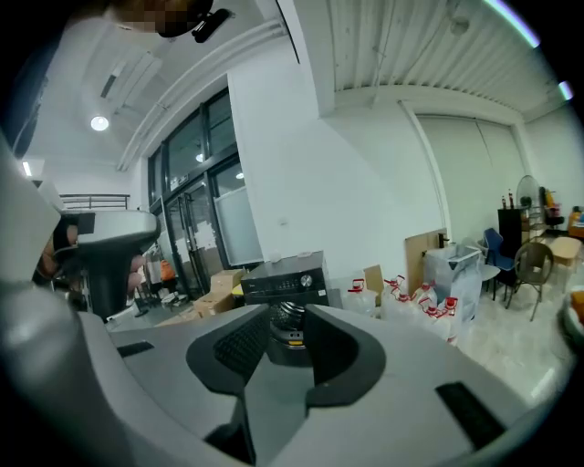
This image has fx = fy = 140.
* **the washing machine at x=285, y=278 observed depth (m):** 0.81
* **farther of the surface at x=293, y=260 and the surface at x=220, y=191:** surface at x=220, y=191
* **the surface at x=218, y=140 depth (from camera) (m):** 2.19
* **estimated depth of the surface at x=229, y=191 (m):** 2.25
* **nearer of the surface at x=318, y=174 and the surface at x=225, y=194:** surface at x=318, y=174
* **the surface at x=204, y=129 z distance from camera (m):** 2.17
